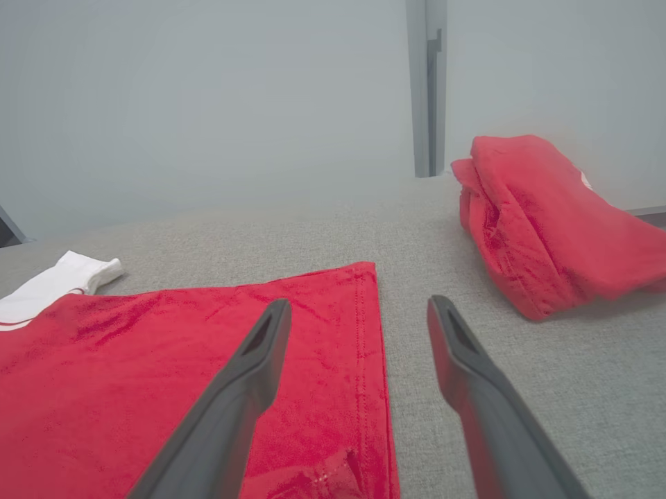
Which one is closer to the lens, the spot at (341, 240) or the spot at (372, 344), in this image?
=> spot at (372, 344)
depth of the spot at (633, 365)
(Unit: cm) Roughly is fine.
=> 19
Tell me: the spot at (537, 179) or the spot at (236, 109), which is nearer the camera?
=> spot at (537, 179)
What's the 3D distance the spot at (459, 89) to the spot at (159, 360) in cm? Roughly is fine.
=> 67
